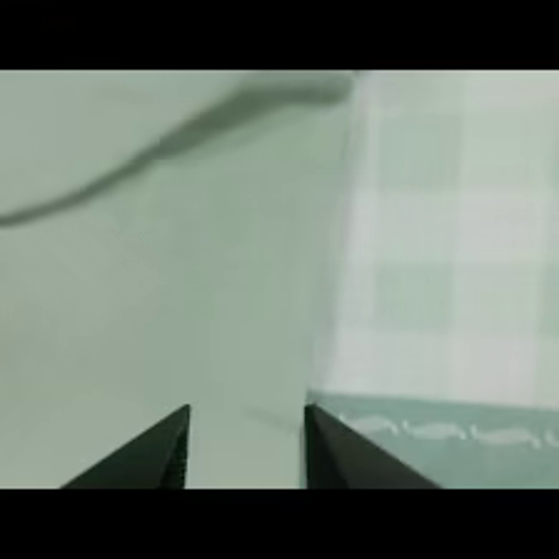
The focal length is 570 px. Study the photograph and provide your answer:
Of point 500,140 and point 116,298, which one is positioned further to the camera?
point 116,298

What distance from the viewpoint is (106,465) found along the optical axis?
0.466ft

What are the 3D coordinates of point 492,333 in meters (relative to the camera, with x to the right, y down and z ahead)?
(0.130, 0.012, 0.297)

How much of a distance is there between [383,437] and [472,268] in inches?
4.35

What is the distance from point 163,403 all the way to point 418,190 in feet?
0.693

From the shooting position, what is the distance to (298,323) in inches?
13.33

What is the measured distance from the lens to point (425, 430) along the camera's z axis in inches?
12.75

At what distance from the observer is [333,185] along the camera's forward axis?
0.312 metres

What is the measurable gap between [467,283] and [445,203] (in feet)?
0.141

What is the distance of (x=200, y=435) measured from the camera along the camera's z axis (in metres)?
0.383

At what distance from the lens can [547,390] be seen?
293 millimetres

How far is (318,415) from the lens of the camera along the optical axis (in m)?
0.184

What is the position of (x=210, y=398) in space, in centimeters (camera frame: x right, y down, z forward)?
(-2.1, 5.7, 37.3)

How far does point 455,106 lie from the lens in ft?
0.920

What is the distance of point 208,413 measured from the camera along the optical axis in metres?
0.377

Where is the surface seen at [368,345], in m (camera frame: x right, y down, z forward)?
(0.071, 0.020, 0.325)

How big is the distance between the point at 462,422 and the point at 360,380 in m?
0.059

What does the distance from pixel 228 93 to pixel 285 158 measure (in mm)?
49

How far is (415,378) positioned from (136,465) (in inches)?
8.47

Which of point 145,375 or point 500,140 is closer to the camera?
point 500,140
